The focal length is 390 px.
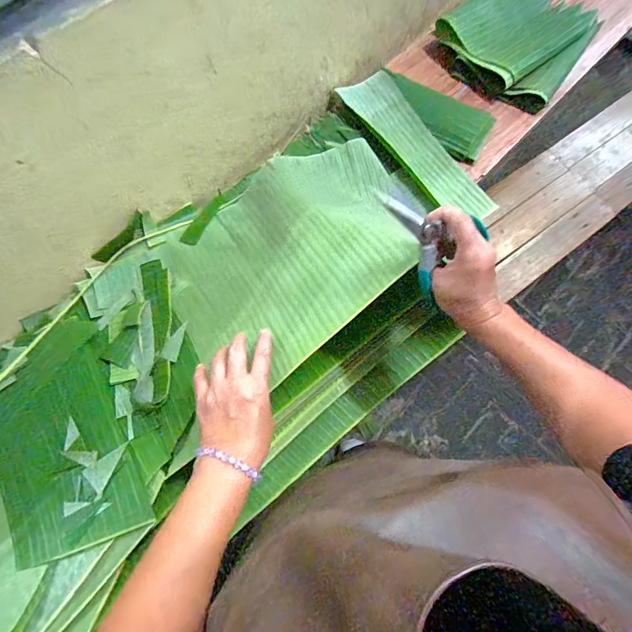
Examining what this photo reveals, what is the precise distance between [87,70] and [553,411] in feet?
1.892

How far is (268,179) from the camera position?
634 millimetres

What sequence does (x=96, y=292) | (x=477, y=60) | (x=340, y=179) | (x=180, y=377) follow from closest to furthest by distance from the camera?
(x=180, y=377) < (x=96, y=292) < (x=340, y=179) < (x=477, y=60)

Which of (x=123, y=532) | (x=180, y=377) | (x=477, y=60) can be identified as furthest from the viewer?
(x=477, y=60)

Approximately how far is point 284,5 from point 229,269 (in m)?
0.364

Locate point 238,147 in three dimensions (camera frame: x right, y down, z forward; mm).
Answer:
(-128, -277, 647)

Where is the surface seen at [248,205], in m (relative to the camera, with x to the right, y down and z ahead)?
(-0.108, -0.177, 0.629)

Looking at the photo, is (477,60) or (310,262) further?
(477,60)

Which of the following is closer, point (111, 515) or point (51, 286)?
point (111, 515)

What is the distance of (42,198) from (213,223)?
0.784 ft

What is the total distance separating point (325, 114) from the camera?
29.43 inches

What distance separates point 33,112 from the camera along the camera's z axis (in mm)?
381

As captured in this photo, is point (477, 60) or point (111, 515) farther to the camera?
point (477, 60)

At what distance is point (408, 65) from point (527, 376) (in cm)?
71.4

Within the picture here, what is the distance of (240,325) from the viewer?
1.709 feet

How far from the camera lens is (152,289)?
0.582m

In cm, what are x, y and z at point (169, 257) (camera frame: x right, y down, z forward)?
(-23.0, -9.2, 61.7)

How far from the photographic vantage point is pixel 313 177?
66.1 centimetres

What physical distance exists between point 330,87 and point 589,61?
55.2cm

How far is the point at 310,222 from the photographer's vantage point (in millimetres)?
532

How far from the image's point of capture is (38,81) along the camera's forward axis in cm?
36.8

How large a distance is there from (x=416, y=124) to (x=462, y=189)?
155 millimetres

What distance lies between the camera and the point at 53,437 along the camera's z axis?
488mm
